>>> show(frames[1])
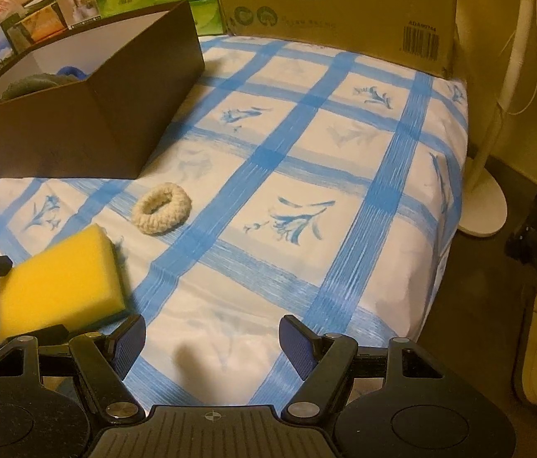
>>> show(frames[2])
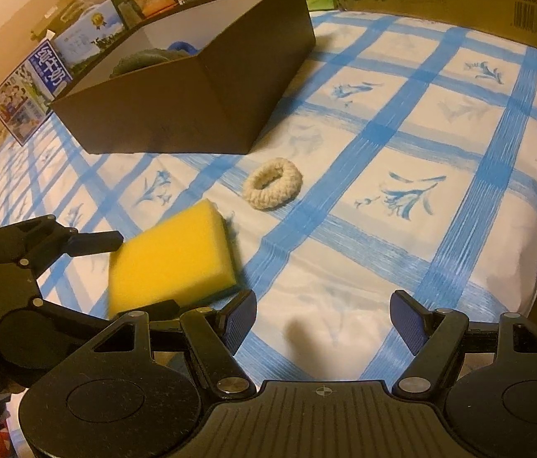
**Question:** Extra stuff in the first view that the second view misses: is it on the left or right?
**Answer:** right

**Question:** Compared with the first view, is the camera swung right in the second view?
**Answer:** no

